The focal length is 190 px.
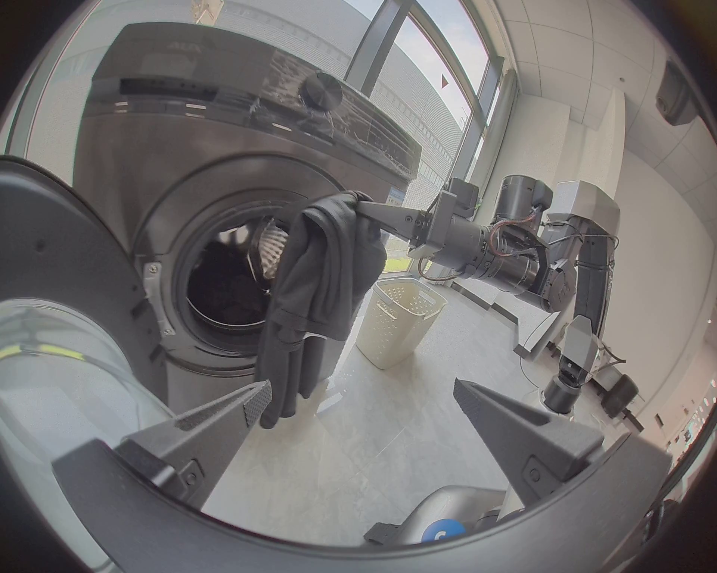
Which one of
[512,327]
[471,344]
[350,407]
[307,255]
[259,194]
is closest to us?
[307,255]

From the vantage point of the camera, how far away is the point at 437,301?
0.98 meters

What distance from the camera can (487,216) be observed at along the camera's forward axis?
193.8 centimetres

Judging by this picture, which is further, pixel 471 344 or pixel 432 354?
pixel 471 344

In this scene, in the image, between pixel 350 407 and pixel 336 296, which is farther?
pixel 350 407

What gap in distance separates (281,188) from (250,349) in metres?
0.33

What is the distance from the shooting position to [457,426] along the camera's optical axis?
0.67 metres

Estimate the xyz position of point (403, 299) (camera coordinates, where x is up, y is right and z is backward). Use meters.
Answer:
(-0.077, 0.256, -1.078)

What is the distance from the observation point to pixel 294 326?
18.4 centimetres

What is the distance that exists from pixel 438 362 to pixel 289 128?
3.952 feet

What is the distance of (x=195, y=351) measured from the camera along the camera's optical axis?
0.917 feet

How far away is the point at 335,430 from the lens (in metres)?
0.55

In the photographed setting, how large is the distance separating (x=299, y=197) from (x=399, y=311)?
559 millimetres

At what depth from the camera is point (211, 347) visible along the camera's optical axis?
0.30 metres

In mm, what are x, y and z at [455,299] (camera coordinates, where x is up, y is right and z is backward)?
(-159, 1135, -2126)

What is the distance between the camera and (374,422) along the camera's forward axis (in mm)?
620

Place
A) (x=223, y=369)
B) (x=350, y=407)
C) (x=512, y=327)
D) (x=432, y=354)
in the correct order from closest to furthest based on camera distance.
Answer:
(x=223, y=369), (x=350, y=407), (x=432, y=354), (x=512, y=327)

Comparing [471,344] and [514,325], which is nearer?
[471,344]

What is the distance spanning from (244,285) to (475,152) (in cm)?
240.9

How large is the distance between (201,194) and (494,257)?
33.9cm

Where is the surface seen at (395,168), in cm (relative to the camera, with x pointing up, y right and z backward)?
(24.4, 7.8, -36.2)

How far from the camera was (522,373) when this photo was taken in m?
1.18

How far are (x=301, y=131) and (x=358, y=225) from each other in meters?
0.17
